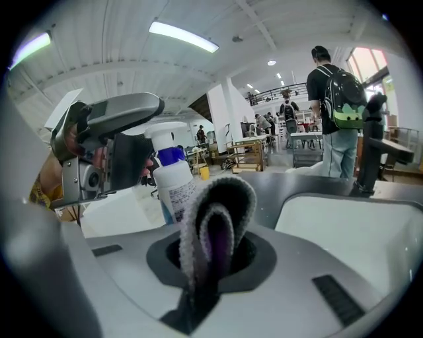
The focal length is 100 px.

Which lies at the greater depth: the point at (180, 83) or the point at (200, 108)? the point at (200, 108)
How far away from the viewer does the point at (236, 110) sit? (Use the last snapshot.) about 2.48 m
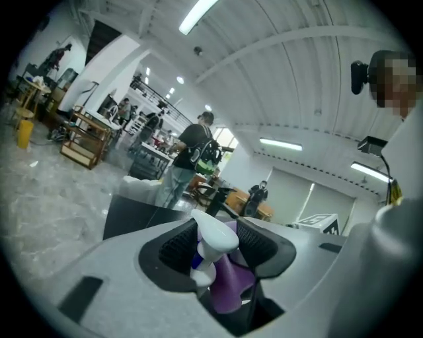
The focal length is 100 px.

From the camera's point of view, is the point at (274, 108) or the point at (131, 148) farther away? the point at (131, 148)
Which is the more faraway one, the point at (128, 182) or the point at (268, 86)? the point at (268, 86)
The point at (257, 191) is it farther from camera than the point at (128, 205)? yep
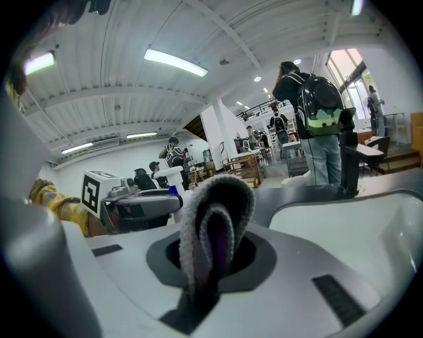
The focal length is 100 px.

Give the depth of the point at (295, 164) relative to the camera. about 1.88 m
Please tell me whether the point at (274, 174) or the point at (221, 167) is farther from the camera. the point at (221, 167)
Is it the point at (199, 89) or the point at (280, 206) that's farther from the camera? the point at (199, 89)
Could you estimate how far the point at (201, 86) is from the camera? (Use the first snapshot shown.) about 2.74 m
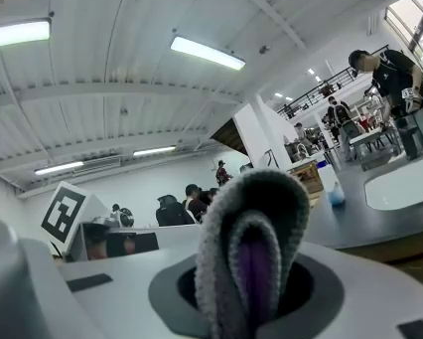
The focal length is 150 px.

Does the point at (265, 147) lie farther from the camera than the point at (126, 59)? yep
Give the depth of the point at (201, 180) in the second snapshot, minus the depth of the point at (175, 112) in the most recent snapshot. -0.56 m
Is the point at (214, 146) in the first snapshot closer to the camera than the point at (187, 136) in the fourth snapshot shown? yep
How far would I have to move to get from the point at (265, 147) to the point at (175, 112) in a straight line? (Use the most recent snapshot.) about 2.53 m
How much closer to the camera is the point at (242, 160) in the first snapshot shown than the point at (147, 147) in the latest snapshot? 1.48 m
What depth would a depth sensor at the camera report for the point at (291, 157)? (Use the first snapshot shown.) about 1.94 m
